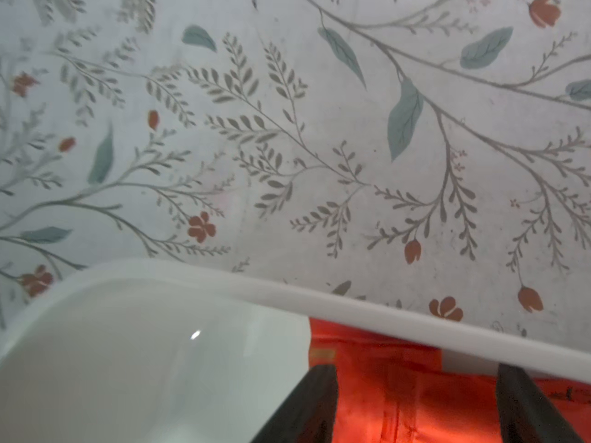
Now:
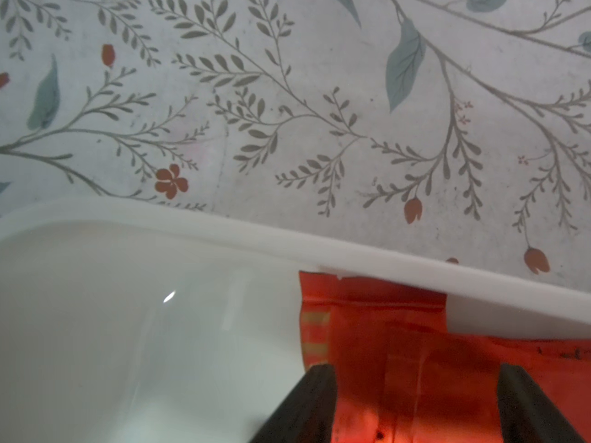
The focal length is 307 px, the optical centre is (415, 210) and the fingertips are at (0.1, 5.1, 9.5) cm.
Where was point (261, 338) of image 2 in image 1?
[274, 371]
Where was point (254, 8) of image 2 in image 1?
[274, 74]
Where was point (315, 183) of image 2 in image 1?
[325, 227]
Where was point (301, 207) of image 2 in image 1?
[312, 249]
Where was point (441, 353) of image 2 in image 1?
[435, 389]
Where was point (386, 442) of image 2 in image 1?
out of view
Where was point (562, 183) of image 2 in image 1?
[553, 224]
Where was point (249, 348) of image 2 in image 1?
[263, 381]
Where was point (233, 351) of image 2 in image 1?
[250, 383]
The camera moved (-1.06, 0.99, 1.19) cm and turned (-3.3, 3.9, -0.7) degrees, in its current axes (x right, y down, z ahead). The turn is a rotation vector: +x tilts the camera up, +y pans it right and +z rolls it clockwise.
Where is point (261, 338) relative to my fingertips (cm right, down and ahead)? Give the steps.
Match in image 1: (274, 371)
Lens distortion: small, but non-square pixels can throw off triangulation
Estimated depth: about 12.8 cm
Right of the camera: about -6.4 cm
Down from the camera: about 5.0 cm
From the fingertips = (right, down, depth) - fingertips = (-6.4, 5.0, 12.8) - (0.1, 5.1, 9.5) = (-6.5, -0.1, 3.3) cm
Is that point where the fingertips would close? no
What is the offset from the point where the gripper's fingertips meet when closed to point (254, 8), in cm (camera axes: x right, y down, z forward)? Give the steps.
Match in image 1: (274, 74)
Lens distortion: small
Without the rotation = (274, 74) rotated by (3.3, -3.9, 0.7) degrees = (245, 45)
Disparity in y = 45 - 8 = 37 px
Pixels from centre = 45 - 210 = -165 px
Depth = (focal length * move down - pixels from centre * move ahead) / disparity = (307 * 0.99 - (-165) * 1.19) / 37 = (303.93 - (-196.35)) / 37 = 500.28 / 37 = 13.5 cm
Right of the camera: about -7.1 cm
Down from the camera: about -8.3 cm
From the fingertips = (right, down, depth) - fingertips = (-7.1, -8.3, 13.5) - (0.1, 5.1, 9.5) = (-7.2, -13.4, 4.0) cm
Is that point where the fingertips would close? no
